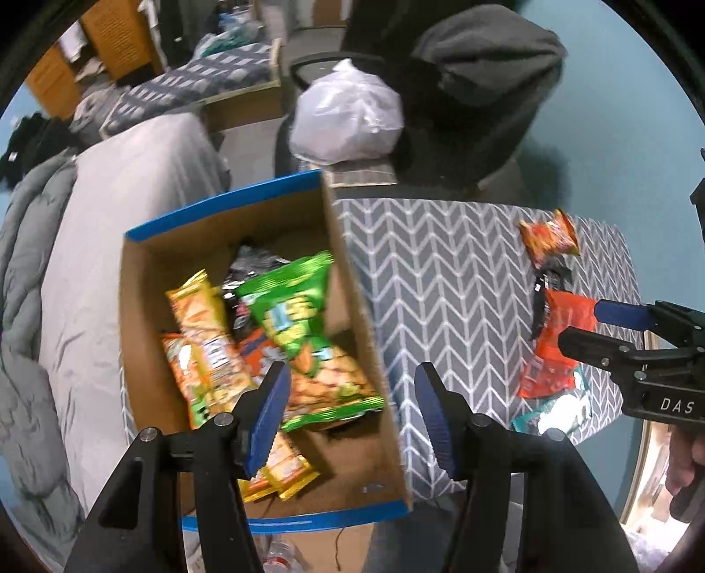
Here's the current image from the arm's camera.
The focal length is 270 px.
What depth does the camera see the box seen at (353,282) at, in centimetres? Leave out the unit. -> 20.3
How far off is the surface at (141,246) from whoever took this picture, in centimetres? Leave out the unit. -> 22.9
Say the depth of the surface at (461,296). In centimetres, please. Leave out the unit. -> 31.5
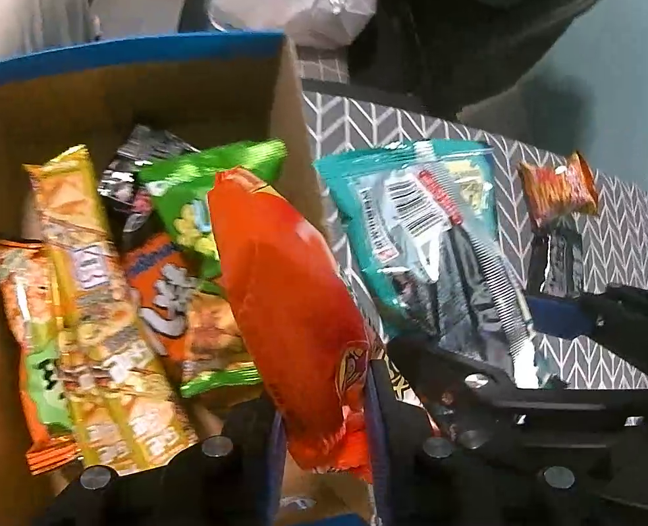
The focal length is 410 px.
What depth does the camera see the yellow pack seen at (96,310) at, in centimetres? Leave out the unit. -> 19.0
How far off is the surface at (587,64) from whoever took this picture, in centimetres? Leave out the unit. -> 64.2
Say the depth of the box seen at (116,99). In centimetres, please. Leave out the unit. -> 25.0
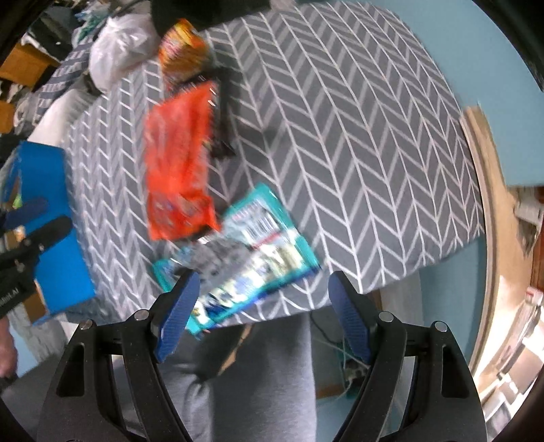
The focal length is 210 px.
What depth does the camera see the teal packet seen at (245,257) at, in centimetres? Leave out the unit. -> 22.1
How far off is the surface at (361,208) from whoever took this picture, in centimetres? Leave out the unit. -> 20.0
Say the depth of the surface at (222,273). In centimetres, please. Leave out the unit. -> 22.3
